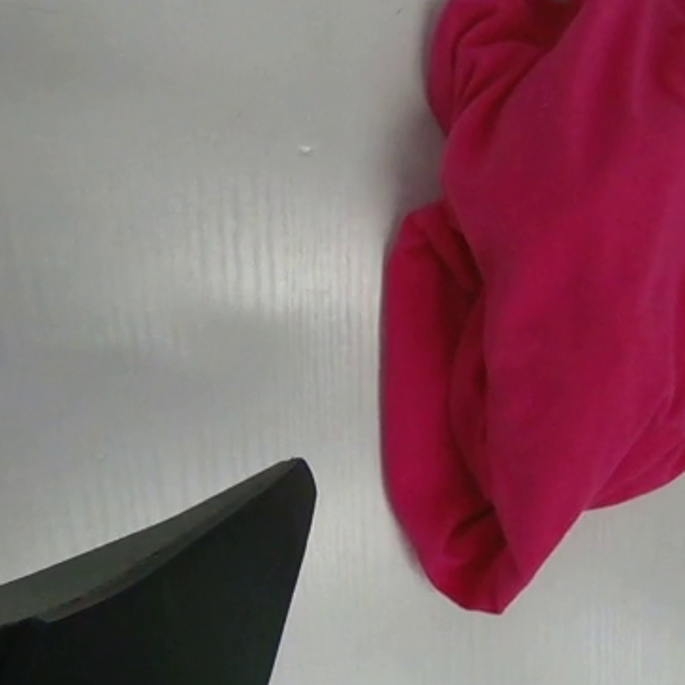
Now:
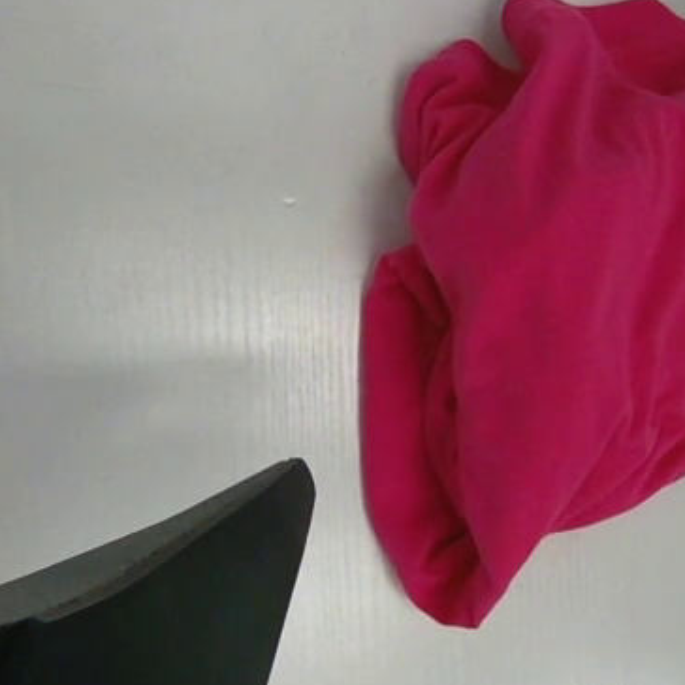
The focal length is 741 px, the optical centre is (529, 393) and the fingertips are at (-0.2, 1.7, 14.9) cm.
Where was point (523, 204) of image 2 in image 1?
[570, 162]
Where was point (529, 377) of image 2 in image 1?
[568, 356]
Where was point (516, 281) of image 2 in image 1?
[559, 250]
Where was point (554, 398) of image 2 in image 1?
[594, 379]
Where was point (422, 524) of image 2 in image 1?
[445, 505]
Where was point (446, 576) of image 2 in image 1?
[469, 560]
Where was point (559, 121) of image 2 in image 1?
[613, 65]
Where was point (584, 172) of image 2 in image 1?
[637, 125]
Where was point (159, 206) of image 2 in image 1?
[159, 153]
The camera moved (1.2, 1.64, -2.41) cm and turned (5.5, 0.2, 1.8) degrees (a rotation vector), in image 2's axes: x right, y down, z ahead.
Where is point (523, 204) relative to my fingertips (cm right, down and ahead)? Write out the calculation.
In image 1: (570, 162)
Lens distortion: small
Corrected for the turn = (570, 162) rotated by (-5.5, -0.2, -1.8) degrees = (560, 237)
Disparity in x = 560 - 523 = 37 px
Pixels from centre = 560 - 529 = 31 px
Depth = (focal length · move right - pixels from centre · move ahead) / disparity = (741 · 1.2 - 31 · (-2.41)) / 37 = (889.2 - (-74.71)) / 37 = 963.91 / 37 = 26.1 cm
Right of the camera = (x - centre x) · depth / focal length = (523 - 529) · 26.1 / 741 = -0.2 cm
Down from the camera = (y - centre y) · depth / focal length = (204 - 393) · 26.1 / 741 = -6.7 cm
From the fingertips = (right, down, depth) - fingertips = (-0.2, -6.7, 26.1) - (-0.2, 1.7, 14.9) = (0.0, -8.4, 11.2) cm
Between the fingers? no
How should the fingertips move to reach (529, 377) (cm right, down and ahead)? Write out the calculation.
In image 1: (568, 356)
Lens distortion: small
Corrected for the turn = (568, 356) rotated by (-5.5, -0.2, -1.8) degrees = (565, 426)
Disparity in y = 426 - 377 = 49 px
Pixels from centre = 426 - 393 = 33 px
Depth = (focal length · move down - pixels from centre · move ahead) / disparity = (741 · 1.64 - 33 · (-2.41)) / 49 = (1215.24 - (-79.53)) / 49 = 1294.77 / 49 = 26.4 cm
Right of the camera = (x - centre x) · depth / focal length = (529 - 529) · 26.4 / 741 = 0.0 cm
Down from the camera = (y - centre y) · depth / focal length = (377 - 393) · 26.4 / 741 = -0.6 cm
From the fingertips = (right, down, depth) - fingertips = (0.0, -0.6, 26.4) - (-0.2, 1.7, 14.9) = (0.2, -2.3, 11.5) cm
Between the fingers? no
